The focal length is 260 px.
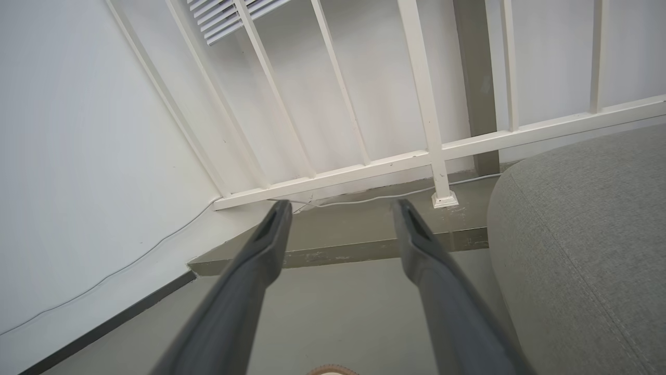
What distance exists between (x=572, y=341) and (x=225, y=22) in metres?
0.994

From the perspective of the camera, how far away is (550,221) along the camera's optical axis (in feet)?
0.966

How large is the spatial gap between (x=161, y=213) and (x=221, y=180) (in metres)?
0.245

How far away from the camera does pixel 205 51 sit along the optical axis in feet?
3.049

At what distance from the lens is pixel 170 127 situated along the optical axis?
0.879 meters

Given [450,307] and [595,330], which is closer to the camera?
[450,307]

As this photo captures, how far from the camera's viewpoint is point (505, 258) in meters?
0.375

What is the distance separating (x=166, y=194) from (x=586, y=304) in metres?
1.097

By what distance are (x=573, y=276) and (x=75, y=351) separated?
4.756ft

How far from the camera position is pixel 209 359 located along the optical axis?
0.055 meters

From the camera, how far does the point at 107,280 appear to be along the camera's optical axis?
2.945ft

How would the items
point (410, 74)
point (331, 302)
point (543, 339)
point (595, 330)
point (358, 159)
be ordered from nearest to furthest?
point (595, 330) < point (543, 339) < point (331, 302) < point (410, 74) < point (358, 159)

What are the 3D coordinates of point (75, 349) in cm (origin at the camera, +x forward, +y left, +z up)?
(88.9, 95.3, -59.8)

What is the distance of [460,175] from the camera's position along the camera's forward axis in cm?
90.9

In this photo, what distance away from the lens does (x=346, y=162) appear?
1.051 m

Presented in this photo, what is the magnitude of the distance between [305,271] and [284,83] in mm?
683

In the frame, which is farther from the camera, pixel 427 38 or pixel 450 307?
pixel 427 38

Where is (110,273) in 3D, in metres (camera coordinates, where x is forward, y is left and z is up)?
(0.896, 0.804, -0.309)

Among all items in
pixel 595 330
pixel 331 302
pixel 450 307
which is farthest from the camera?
pixel 331 302

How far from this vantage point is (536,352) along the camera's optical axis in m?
0.280

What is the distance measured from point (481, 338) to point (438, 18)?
94.8cm

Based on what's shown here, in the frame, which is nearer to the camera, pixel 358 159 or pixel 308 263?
pixel 308 263

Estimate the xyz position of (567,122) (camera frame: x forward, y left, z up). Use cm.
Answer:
(59.3, -56.3, 15.7)
